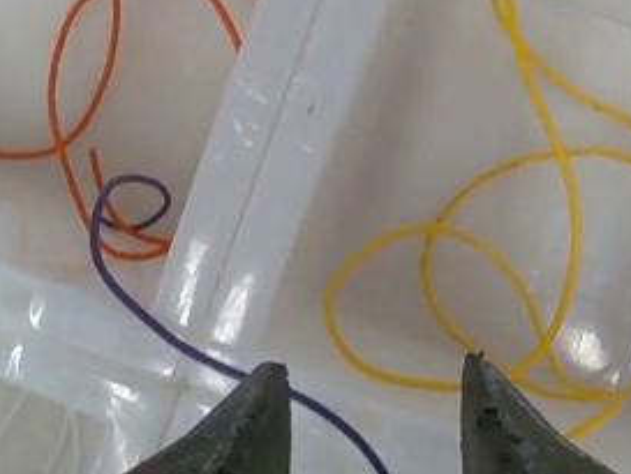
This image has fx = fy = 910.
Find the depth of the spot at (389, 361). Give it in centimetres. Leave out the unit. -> 19.2
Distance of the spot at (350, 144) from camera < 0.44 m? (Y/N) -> Y
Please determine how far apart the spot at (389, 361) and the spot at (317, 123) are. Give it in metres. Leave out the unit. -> 0.055
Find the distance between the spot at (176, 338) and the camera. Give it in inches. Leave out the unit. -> 6.8
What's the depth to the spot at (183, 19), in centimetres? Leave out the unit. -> 24.5
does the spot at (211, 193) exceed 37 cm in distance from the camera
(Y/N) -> N
